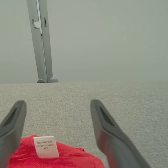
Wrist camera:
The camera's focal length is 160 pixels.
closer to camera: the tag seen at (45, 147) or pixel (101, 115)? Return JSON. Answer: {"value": "pixel (101, 115)"}
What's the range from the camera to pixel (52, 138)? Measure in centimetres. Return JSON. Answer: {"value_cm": 18.2}
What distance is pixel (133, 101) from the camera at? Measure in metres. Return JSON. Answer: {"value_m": 0.361}
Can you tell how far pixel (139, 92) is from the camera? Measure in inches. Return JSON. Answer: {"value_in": 15.8}
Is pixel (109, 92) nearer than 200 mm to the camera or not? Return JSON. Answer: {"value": false}
